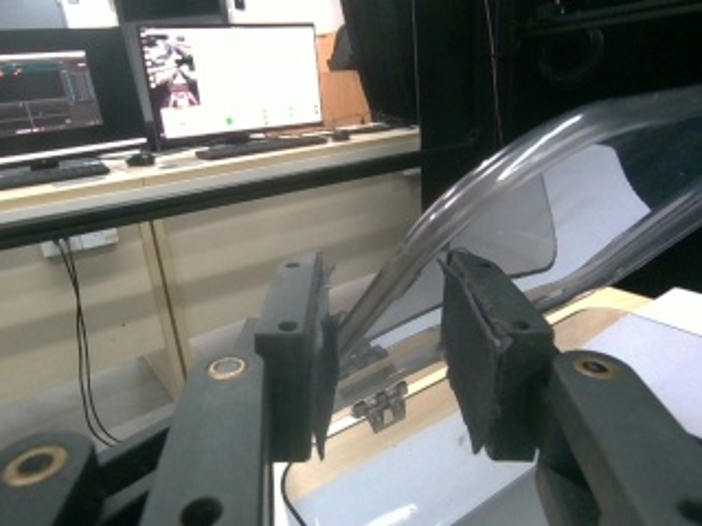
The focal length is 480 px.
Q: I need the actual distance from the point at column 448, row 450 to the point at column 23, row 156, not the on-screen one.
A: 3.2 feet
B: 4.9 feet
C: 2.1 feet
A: B: 4.9 feet
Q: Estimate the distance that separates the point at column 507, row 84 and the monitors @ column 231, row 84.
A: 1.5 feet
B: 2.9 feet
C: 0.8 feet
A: B: 2.9 feet
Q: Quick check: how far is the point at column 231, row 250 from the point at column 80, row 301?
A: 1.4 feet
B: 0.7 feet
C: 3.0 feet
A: A: 1.4 feet
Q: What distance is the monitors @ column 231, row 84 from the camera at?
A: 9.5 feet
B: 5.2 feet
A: B: 5.2 feet
